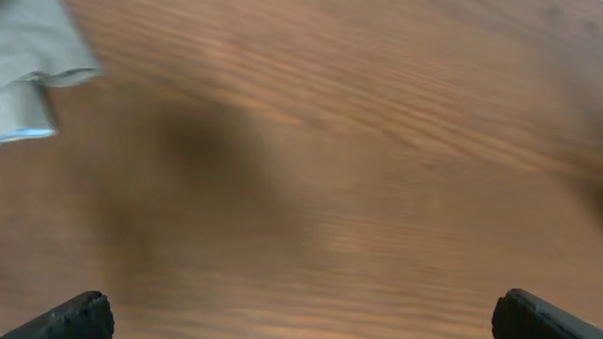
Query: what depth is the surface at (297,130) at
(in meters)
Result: Around 0.357 m
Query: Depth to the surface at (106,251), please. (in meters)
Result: Around 0.269 m
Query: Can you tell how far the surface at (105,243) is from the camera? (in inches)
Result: Around 10.6 in
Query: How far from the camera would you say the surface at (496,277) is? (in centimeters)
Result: Around 37.4 cm
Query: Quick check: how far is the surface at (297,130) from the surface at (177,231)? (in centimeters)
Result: Around 13.3 cm
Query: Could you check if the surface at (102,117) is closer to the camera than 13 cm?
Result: No
